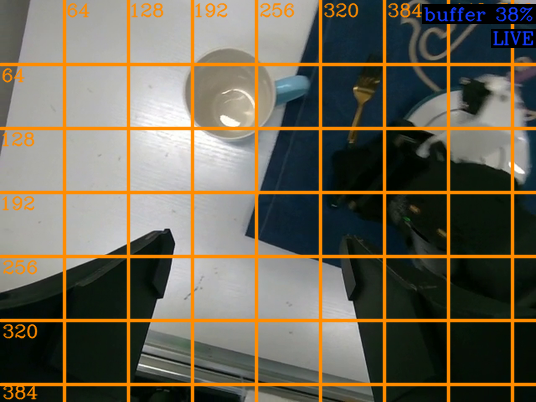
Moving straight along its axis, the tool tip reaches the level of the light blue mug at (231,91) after 26.5 cm.
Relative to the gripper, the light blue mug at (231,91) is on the left.
